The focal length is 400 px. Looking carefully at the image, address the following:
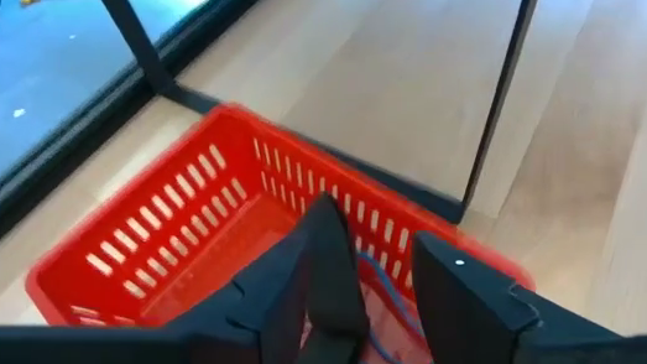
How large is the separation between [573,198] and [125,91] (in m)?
0.279

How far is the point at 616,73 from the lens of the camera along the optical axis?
0.246m

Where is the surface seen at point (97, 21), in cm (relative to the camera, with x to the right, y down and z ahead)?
(-108.9, -77.0, 189.8)

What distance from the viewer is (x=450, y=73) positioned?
0.264 meters

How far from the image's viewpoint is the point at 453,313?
80 mm

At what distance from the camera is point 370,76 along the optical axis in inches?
10.73

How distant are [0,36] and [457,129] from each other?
2484 millimetres

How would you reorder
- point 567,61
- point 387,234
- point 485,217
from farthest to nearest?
point 567,61, point 485,217, point 387,234

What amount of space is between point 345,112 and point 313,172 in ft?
0.307

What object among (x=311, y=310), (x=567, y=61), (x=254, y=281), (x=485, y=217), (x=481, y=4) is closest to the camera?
(x=254, y=281)

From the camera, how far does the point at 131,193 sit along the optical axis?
0.172 meters

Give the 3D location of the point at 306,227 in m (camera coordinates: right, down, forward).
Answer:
(-0.007, 0.018, 0.161)

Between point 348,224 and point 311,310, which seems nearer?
point 311,310

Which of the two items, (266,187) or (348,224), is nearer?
(348,224)

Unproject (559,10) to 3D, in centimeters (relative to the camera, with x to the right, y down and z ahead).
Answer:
(17.0, -12.3, 28.5)

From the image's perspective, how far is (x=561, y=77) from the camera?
0.250m

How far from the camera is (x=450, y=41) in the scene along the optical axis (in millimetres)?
282

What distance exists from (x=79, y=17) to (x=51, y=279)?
7.406ft

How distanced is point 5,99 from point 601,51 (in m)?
2.086

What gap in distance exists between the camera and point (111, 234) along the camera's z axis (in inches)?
6.73

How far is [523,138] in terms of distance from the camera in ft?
0.749

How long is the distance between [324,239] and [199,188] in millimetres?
76

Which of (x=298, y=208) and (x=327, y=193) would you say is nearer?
(x=327, y=193)
